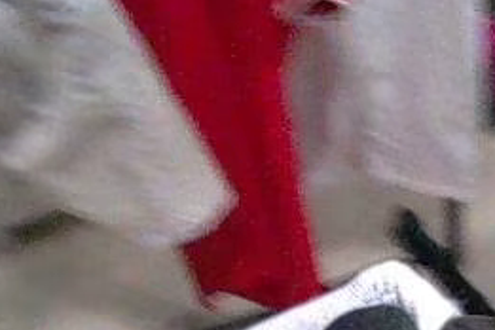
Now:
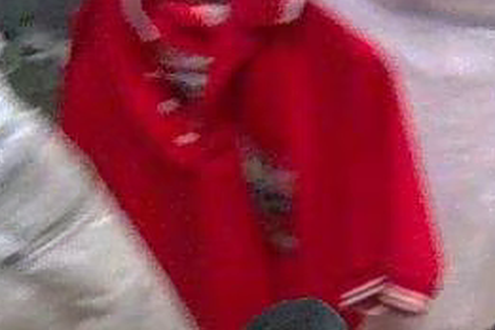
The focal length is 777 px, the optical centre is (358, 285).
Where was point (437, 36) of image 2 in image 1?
out of view
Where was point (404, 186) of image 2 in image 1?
out of view
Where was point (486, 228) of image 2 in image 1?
out of view
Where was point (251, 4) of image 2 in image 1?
out of view
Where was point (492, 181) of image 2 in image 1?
out of view
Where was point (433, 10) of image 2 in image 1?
out of view
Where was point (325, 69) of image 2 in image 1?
out of view
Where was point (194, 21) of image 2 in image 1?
out of view
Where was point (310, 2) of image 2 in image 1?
out of view
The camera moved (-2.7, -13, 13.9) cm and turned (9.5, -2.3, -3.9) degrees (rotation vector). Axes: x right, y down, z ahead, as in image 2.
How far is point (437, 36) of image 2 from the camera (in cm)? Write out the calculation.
Same point in image 1: out of view, so can't triangulate
Estimated depth ≈ 60.8 cm
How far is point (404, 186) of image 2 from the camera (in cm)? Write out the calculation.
Same point in image 1: out of view, so can't triangulate
Estimated depth ≈ 52.5 cm
